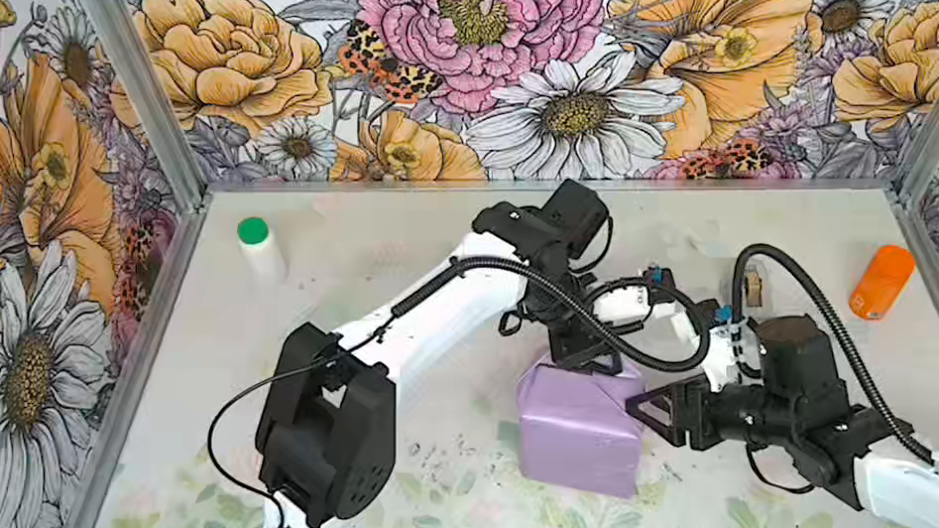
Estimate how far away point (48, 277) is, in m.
0.910
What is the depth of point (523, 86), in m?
1.142
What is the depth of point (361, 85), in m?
1.140
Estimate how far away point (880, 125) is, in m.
1.209
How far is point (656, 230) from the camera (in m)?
1.194
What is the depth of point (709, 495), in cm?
91.1
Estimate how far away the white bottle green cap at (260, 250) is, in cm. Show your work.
Endpoints: (248, 213), (272, 286)
Physical size: about 11.2 cm
Size in pixels = sqrt((272 - 248)^2 + (286 - 213)^2) = 77 px
Focal length: about 750 px
Depth = focal length * physical size / size in pixels = 750 * 11.2 / 77 = 109.1 cm
